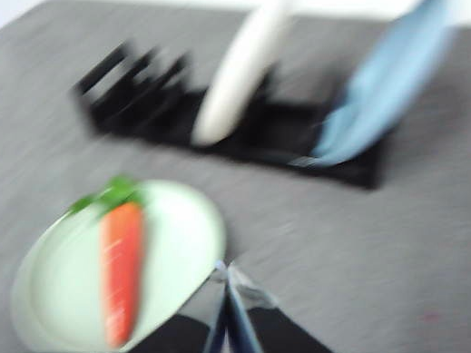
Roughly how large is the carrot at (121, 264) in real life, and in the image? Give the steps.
True span ≈ 14.2 cm
Edges: (121, 204), (121, 345)
Span in pixels = 345 − 204 = 141 px
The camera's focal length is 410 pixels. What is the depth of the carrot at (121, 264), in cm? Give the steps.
Depth = focal length × true span ÷ span in pixels = 410 × 14.2 ÷ 141 = 41.3 cm
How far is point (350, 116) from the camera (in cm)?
44.9
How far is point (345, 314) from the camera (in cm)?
36.2
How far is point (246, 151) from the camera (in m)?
0.495
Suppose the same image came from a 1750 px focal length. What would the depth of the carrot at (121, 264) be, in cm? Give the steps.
Depth = focal length × true span ÷ span in pixels = 1750 × 14.2 ÷ 141 = 176.2 cm
